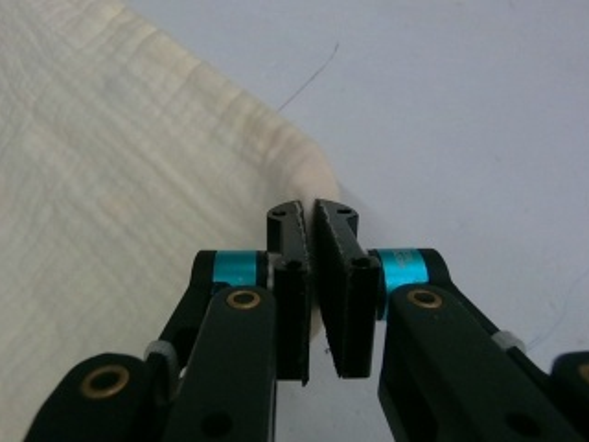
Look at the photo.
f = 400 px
Prompt: Let me know the depth of the cloth at column 61, row 185. (in millimeters) A rough figure will do.
Response: 166 mm

Prompt: Which one's nearer, the spot at pixel column 271, row 323 or the spot at pixel column 369, row 115?
Response: the spot at pixel column 271, row 323

Prompt: Which one is closer up, the spot at pixel column 407, row 337 or the spot at pixel column 251, row 52?
Response: the spot at pixel column 407, row 337

Prompt: Out of the spot at pixel column 96, row 139 and the spot at pixel column 37, row 37, which is closer in?
Response: the spot at pixel column 96, row 139

Prompt: Based on this photo, what's the distance between the spot at pixel column 116, row 76 and the cloth at column 61, row 185? (in millimeters) A rough figure will do.
Response: 64 mm

